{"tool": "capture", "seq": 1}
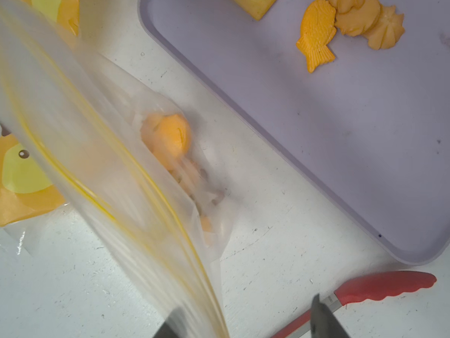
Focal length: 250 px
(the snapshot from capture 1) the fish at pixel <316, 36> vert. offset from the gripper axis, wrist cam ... up: 9.1 cm
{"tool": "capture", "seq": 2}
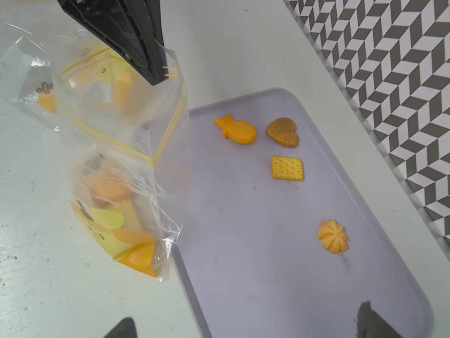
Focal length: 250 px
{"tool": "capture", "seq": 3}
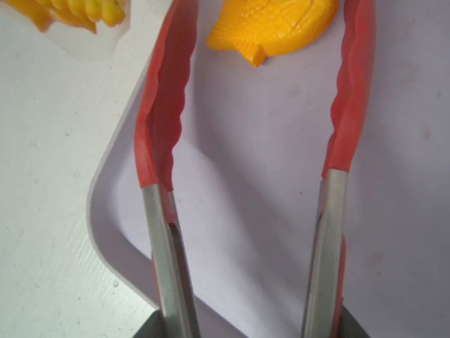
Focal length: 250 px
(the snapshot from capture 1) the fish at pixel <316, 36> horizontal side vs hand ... right
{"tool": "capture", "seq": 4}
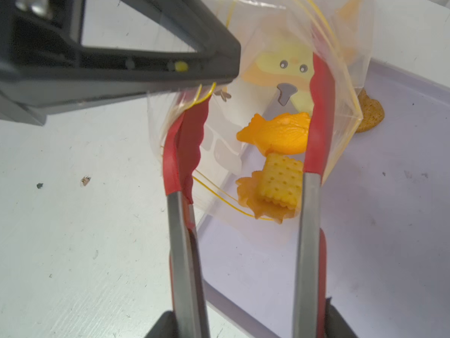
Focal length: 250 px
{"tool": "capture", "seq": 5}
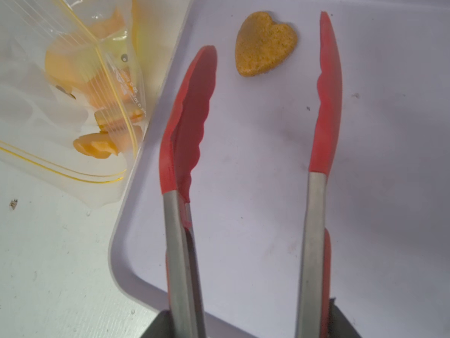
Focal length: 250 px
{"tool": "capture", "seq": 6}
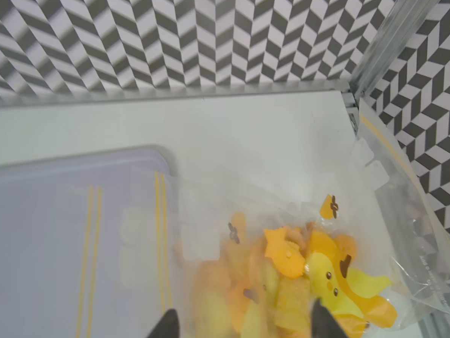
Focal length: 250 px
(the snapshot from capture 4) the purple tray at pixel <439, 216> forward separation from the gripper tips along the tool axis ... 12.9 cm
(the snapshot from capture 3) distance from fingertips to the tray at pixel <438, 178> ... 10.6 cm
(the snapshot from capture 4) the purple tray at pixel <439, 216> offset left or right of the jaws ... right: 18.8 cm
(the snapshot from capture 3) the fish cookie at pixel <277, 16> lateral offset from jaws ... right: 1.9 cm
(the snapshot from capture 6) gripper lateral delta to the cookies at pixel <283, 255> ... right: 6.1 cm
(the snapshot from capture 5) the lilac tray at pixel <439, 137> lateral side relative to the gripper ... right
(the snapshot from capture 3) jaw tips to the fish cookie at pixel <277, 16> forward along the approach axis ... 7.5 cm
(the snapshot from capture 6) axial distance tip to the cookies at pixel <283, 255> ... 16.1 cm
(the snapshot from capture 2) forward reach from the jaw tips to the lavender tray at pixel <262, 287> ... 16.1 cm
